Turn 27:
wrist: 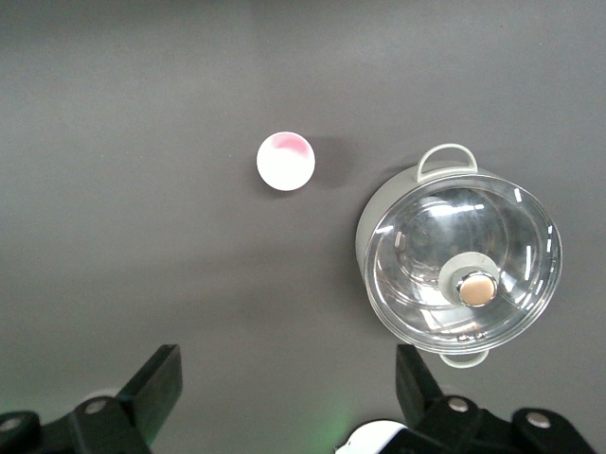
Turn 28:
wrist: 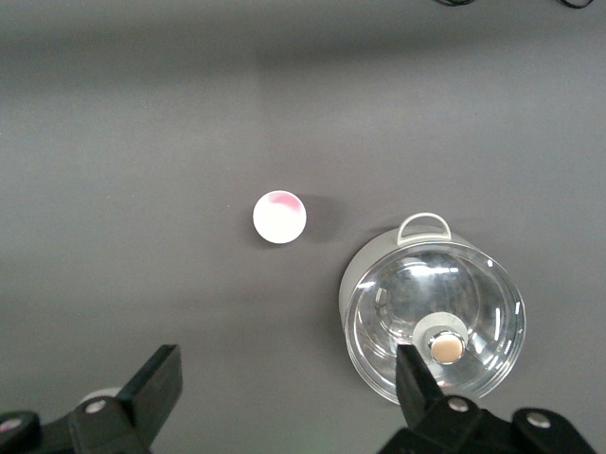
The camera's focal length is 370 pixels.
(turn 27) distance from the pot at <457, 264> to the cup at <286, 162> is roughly 27.2 centimeters
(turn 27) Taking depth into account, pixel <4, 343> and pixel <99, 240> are 28.7 centimeters apart.
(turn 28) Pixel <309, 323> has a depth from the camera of 62.9 centimeters.
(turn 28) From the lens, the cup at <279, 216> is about 58.5 centimeters away.
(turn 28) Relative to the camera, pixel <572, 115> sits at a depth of 56.4 centimeters.
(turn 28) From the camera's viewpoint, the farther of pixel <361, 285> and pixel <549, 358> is pixel <549, 358>.
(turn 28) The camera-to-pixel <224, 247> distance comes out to 61.7 centimeters.
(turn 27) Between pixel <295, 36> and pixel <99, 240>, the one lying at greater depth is pixel <99, 240>.
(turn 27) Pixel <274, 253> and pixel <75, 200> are 33.6 centimeters apart.
